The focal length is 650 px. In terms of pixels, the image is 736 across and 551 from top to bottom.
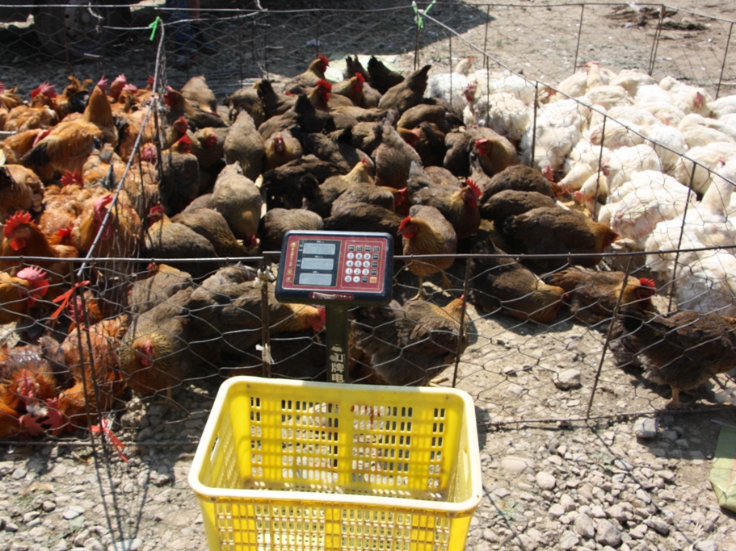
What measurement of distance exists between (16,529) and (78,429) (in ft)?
2.25

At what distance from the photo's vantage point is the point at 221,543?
83.1 inches

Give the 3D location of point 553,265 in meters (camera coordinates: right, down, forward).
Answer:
(1.55, -0.09, 5.46)

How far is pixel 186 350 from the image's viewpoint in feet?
12.9

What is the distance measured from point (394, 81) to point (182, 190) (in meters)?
3.53

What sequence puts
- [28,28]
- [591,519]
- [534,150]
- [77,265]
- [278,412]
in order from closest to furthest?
1. [278,412]
2. [591,519]
3. [77,265]
4. [534,150]
5. [28,28]

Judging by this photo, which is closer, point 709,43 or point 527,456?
point 527,456

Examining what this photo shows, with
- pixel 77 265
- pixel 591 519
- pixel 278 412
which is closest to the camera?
pixel 278 412

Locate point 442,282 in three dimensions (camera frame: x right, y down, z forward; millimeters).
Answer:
(622, 61, 5437)

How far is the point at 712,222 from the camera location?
5.17 metres

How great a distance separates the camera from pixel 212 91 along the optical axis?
839cm

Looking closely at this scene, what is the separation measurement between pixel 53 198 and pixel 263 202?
1768 millimetres

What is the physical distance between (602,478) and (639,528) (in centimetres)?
33

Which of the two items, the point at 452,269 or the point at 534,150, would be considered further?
the point at 534,150

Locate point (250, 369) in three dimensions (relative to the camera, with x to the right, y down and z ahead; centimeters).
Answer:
(-74, 59, 407)

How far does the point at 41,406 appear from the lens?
368cm

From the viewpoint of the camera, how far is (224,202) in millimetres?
5383

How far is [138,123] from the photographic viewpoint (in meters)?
6.30

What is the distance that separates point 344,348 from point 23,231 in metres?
2.77

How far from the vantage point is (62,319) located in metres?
4.64

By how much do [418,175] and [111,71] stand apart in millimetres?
5886

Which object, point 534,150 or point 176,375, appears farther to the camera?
point 534,150

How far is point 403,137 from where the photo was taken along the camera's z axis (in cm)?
644
